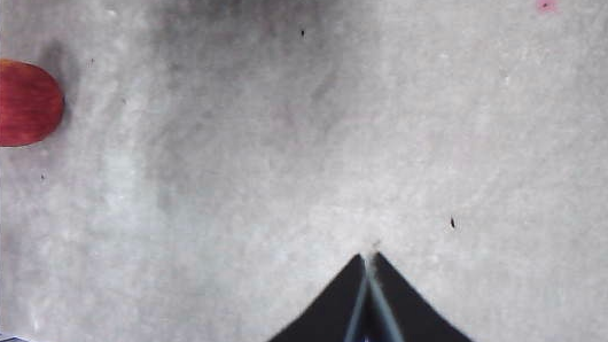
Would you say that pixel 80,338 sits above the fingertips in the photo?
no
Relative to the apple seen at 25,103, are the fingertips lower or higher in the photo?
lower
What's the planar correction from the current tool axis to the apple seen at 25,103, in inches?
11.0 inches to the left, 1.3 inches down
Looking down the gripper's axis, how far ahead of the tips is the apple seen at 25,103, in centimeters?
29.9 centimeters
